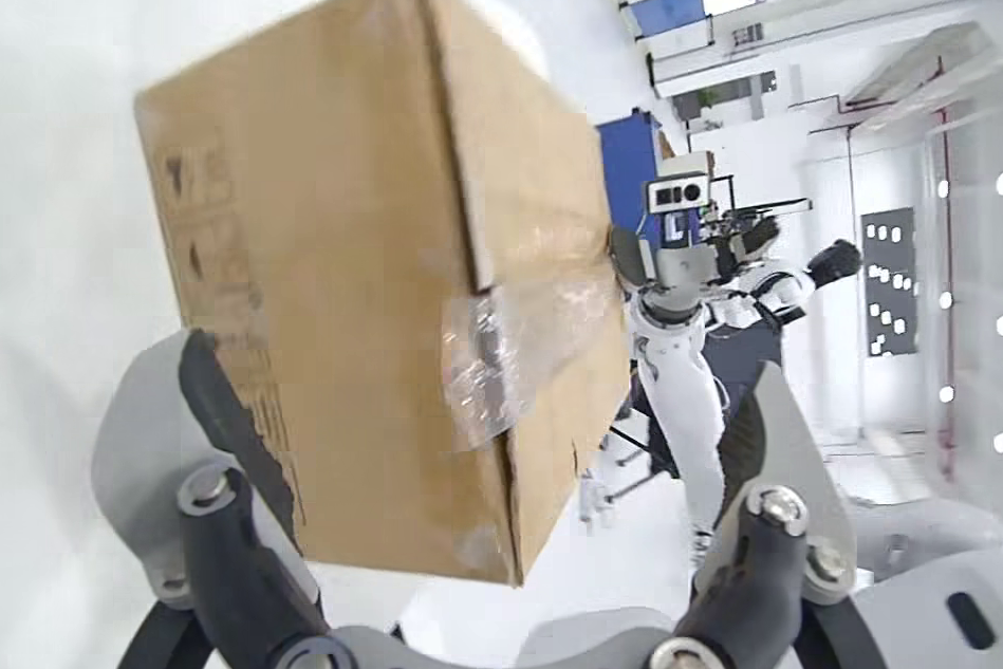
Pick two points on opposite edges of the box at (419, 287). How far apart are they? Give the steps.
Actual size ~ 23.8 cm
Edge pixels: (285, 18), (546, 540)
Apparent size = sqrt((546 - 285)**2 + (540 - 18)**2) = 584 px
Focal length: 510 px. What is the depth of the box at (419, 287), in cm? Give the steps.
Distance = focal length * actual size / apparent size = 510 * 23.8 / 584 = 20.8 cm
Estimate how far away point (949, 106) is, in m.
5.514
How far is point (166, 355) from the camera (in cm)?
9.3
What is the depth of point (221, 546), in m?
0.070
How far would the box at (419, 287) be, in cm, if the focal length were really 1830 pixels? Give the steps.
Distance = focal length * actual size / apparent size = 1830 * 23.8 / 584 = 74.6 cm
